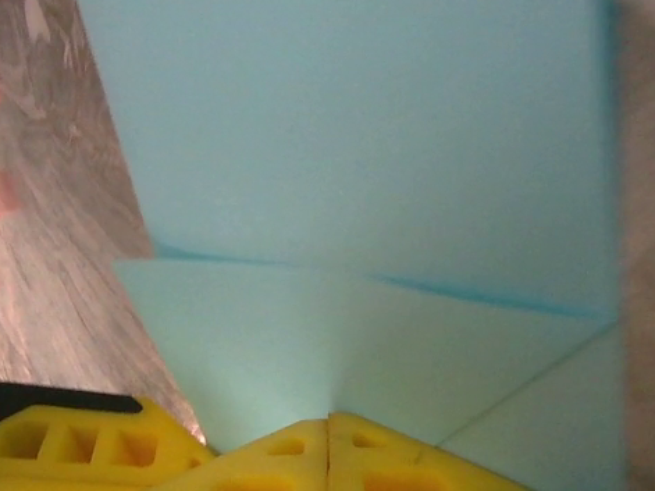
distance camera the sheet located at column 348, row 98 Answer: About 7.1 cm.
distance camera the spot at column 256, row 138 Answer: About 8.9 cm.
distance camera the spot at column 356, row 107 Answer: About 7.1 cm.
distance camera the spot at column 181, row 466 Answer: About 12.7 cm.
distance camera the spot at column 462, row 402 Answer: About 7.1 cm.
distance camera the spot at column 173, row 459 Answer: About 12.8 cm.
